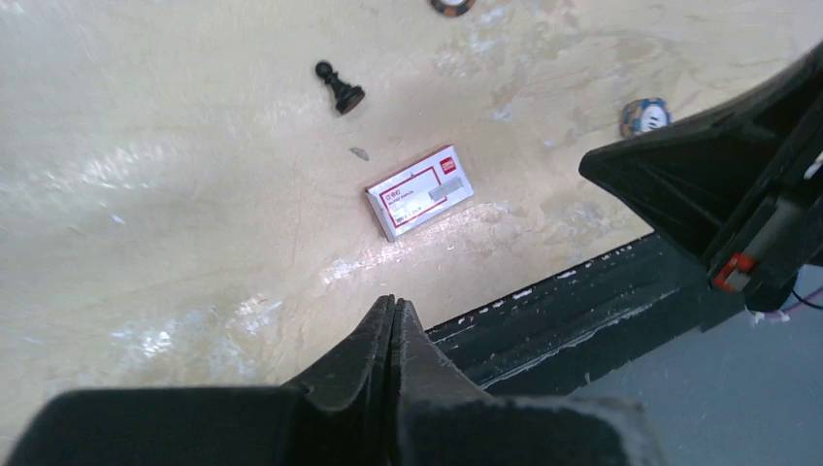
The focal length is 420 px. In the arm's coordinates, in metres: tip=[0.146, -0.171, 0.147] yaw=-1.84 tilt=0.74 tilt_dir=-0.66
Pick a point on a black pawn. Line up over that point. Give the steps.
Black pawn: at (349, 94)
Spot straight below the gripper: (333, 237)
Gap right in the picture: about 0.009 m
Gap up in the picture: about 0.091 m
Picture right, in the arm's axes = (cos(yaw), sin(yaw)) = (cos(-1.84), sin(-1.84)) = (-0.266, -0.964)
Picture up, in the arm's axes = (-sin(yaw), cos(yaw)) = (0.964, -0.266)
Move = gap right * picture right + gap up * picture up = 0.009 * (-0.266, -0.964) + 0.091 * (0.964, -0.266) = (0.085, -0.033) m
New position = tip + move = (0.146, -0.171) + (0.085, -0.033) = (0.231, -0.204) m
Length of the move = sqrt(0.085^2 + (-0.033)^2) = 0.091 m
Lined up to begin with (within 0.02 m)? 0.091 >= 0.02, so no
